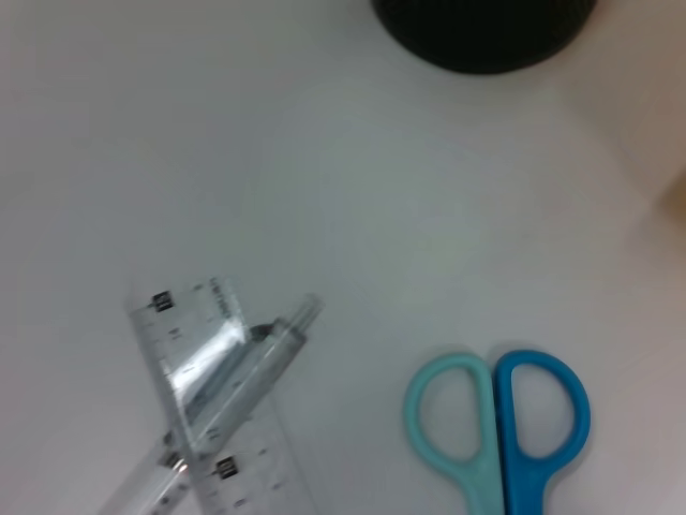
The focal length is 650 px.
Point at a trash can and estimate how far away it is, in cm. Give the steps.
Location: (467, 37)
Edges: (393, 37), (575, 37)
Span in pixels = 575 − 393 = 182 px
Real span ≈ 5.9 cm
Distance = focal length × real span ÷ span in pixels = 650 × 5.9 ÷ 182 = 21.1 cm
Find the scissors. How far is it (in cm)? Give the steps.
Location: (512, 493)
Edges: (406, 432), (588, 432)
Span in pixels = 588 − 406 = 182 px
Real span ≈ 5.2 cm
Distance = focal length × real span ÷ span in pixels = 650 × 5.2 ÷ 182 = 18.6 cm
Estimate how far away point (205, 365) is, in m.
0.191
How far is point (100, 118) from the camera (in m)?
0.213
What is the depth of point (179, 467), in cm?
18.3
